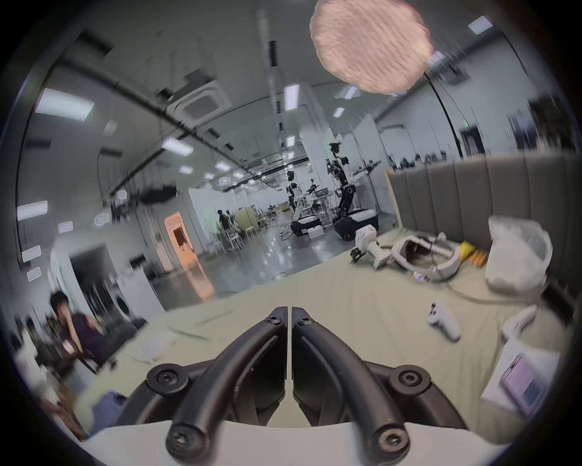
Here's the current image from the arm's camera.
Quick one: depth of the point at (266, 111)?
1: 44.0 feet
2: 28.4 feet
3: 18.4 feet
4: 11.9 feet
3: 18.4 feet
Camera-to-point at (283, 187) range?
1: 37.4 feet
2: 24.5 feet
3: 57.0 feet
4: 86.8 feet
2: 24.5 feet
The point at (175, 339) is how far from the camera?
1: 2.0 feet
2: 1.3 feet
1: 2.0 feet
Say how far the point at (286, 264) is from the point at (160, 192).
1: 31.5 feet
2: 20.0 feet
2: 20.0 feet
